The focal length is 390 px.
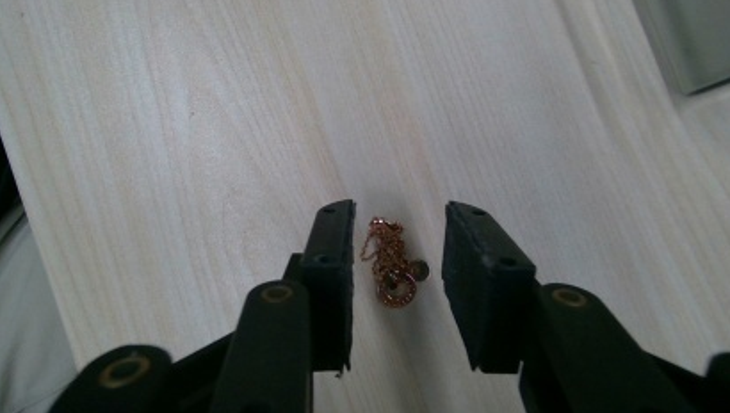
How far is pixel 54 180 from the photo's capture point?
0.129 m

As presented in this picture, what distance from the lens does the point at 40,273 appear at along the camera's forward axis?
21.5 centimetres

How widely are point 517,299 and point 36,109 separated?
0.160 metres

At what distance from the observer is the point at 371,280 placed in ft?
0.423

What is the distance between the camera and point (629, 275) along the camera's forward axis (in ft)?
0.423

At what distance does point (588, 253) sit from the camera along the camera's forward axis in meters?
0.129

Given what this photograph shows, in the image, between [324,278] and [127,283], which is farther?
[127,283]

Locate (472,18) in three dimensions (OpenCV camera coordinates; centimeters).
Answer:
(3.6, -6.3, 13.0)

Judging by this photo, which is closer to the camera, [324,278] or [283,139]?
[324,278]

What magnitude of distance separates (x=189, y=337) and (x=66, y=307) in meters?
0.043

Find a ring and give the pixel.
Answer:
[389,260]

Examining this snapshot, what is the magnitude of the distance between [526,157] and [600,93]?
0.033 meters

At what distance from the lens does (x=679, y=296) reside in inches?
5.07

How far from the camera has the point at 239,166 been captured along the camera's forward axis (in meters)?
0.129

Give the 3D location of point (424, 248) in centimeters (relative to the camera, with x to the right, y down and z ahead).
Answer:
(2.0, 1.4, 12.9)

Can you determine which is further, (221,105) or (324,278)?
(221,105)

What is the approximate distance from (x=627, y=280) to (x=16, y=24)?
22.4 centimetres

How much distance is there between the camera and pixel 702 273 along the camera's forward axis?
129 mm
